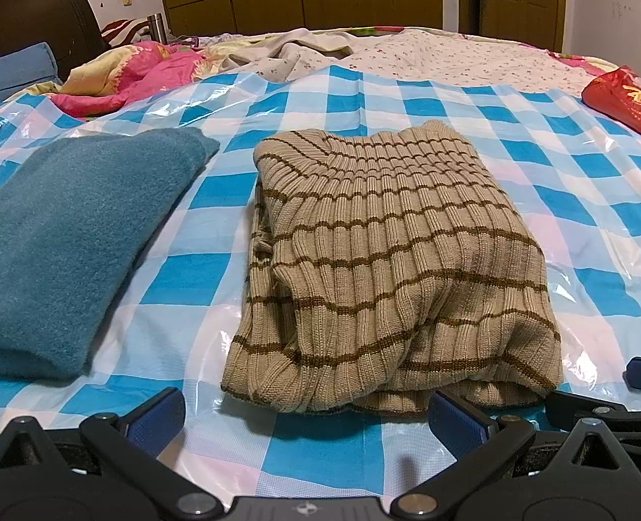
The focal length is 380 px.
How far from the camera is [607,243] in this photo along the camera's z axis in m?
0.280

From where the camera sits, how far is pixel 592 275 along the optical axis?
250 mm

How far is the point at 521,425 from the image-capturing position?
0.261ft

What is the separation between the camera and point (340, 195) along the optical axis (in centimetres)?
23.2

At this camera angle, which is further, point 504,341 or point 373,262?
point 373,262

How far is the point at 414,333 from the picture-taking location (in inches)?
6.73

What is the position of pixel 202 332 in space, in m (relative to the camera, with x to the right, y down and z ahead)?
(-0.072, 0.043, 0.219)

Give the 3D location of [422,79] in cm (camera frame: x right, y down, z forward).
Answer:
(19.4, -34.8, 63.9)

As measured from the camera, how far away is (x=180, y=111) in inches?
20.39

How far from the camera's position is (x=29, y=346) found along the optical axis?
16.8 centimetres

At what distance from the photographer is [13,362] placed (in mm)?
176

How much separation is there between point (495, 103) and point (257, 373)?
554 millimetres

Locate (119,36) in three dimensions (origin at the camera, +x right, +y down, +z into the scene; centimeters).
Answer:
(-81.4, -97.2, 120.5)

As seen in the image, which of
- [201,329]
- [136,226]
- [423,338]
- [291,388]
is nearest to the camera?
[291,388]

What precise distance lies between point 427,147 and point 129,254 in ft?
0.858

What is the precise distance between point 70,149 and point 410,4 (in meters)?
2.251

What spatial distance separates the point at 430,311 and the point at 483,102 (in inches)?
18.89

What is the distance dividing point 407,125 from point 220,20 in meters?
2.129

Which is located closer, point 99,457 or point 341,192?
point 99,457

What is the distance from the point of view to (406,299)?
0.170 m

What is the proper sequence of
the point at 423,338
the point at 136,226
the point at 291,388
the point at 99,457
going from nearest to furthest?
the point at 99,457, the point at 291,388, the point at 423,338, the point at 136,226

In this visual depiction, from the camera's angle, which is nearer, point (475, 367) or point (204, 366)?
point (475, 367)

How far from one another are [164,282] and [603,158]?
0.545 m
